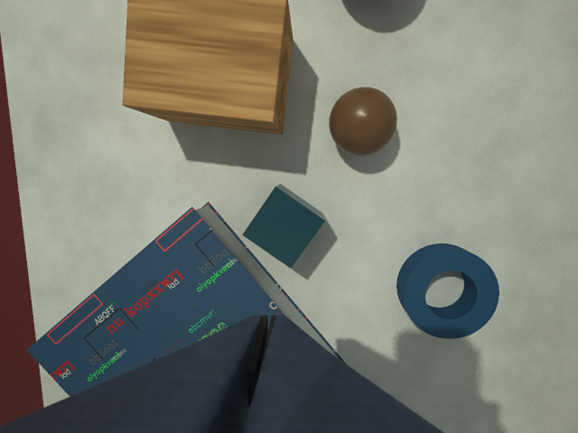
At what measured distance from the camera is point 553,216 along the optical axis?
227mm

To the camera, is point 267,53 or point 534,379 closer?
point 267,53

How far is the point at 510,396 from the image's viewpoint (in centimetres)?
24.5

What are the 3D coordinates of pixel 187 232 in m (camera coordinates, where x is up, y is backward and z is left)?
(-0.009, -0.208, 0.061)

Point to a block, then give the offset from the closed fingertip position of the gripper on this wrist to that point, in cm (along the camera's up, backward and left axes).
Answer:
(284, 225), offset (3.1, -8.8, -0.4)

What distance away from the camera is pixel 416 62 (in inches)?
8.63

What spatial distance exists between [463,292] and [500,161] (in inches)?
3.54

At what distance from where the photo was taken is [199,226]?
0.207 m

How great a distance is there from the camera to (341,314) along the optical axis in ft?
0.802

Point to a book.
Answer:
(165, 304)

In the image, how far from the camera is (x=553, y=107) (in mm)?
218

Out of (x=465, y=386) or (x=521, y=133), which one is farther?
(x=465, y=386)

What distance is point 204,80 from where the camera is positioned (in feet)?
0.564

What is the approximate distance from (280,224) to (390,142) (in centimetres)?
9.2

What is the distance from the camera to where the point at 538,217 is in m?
0.227

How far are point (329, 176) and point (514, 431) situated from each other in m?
0.226

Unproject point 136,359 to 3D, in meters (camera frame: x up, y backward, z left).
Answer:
(-0.091, -0.221, 0.097)

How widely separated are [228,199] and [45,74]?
15.0 cm

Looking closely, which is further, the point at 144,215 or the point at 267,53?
the point at 144,215

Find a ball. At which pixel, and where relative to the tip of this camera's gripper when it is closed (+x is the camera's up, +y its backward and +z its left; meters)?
(363,121), offset (0.089, -0.073, -0.047)
